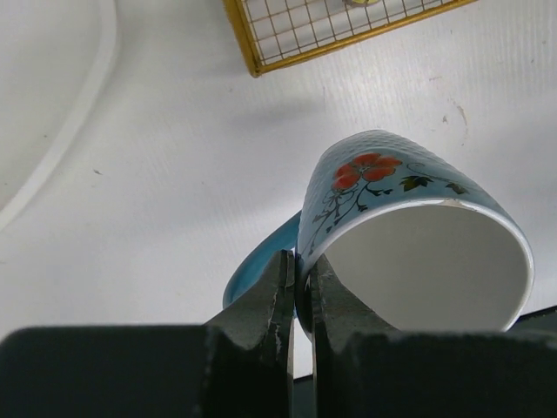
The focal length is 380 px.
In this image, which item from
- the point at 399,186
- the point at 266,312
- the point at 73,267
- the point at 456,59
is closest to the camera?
the point at 266,312

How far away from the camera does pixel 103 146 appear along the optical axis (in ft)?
1.082

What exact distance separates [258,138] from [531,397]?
31.1 centimetres

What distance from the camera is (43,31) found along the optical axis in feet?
0.978

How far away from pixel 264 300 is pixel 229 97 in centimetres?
25.3

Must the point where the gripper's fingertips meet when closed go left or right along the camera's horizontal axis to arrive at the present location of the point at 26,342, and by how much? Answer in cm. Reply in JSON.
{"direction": "left", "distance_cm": 3.3}

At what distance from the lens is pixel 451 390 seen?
2.9cm

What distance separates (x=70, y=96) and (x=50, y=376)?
33.3cm

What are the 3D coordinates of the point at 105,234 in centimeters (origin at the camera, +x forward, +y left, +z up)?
(35.6, 15.7, -2.3)

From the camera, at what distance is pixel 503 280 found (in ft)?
0.427

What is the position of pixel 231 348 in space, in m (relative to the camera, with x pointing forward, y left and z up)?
(0.039, 0.005, -0.014)

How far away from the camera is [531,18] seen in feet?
0.965

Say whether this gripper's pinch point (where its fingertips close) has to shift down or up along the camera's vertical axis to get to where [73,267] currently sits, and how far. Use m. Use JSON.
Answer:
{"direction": "down", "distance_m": 0.035}

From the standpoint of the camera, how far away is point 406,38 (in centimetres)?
30.0

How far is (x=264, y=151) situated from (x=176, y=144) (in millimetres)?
74

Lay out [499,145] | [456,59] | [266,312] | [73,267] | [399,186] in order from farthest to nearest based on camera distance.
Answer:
[73,267] > [499,145] > [456,59] > [399,186] > [266,312]

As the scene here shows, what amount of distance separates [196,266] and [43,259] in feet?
0.456

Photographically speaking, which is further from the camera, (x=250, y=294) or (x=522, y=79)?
(x=522, y=79)

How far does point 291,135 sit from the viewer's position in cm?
32.6

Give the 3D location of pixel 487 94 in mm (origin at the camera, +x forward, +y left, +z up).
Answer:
(314, -182, 100)

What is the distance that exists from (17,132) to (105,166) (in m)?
0.070

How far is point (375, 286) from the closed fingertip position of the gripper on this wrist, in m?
0.040

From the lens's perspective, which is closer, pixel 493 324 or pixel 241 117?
pixel 493 324

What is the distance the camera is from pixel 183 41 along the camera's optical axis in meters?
0.302

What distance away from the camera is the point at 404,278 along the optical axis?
0.538 feet

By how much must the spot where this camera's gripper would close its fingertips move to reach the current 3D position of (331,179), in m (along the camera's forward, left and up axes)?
(-0.004, -0.010, 0.031)
